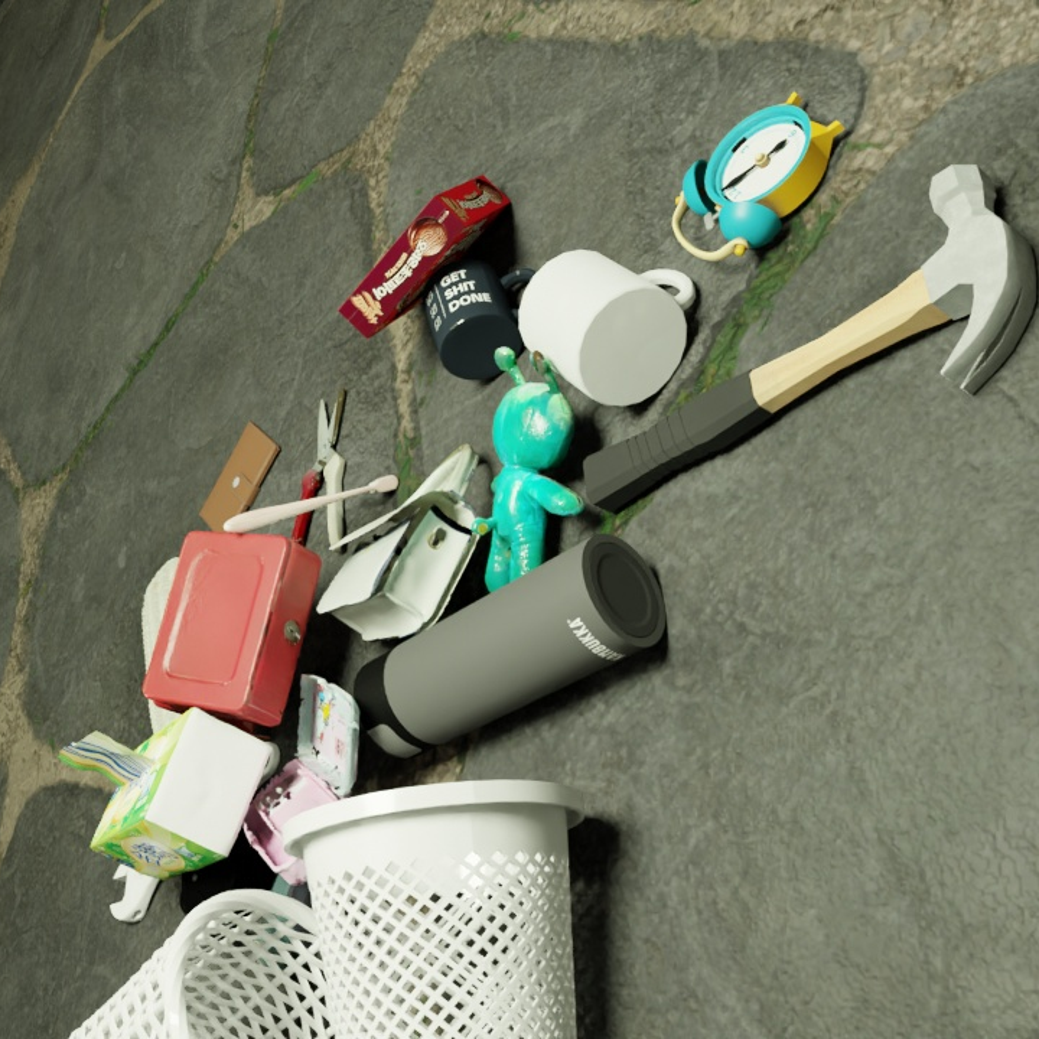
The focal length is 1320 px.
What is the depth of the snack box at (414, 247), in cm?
117.7
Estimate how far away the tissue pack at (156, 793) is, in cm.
112.0
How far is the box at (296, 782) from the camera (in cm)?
105.2
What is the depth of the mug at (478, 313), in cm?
113.0
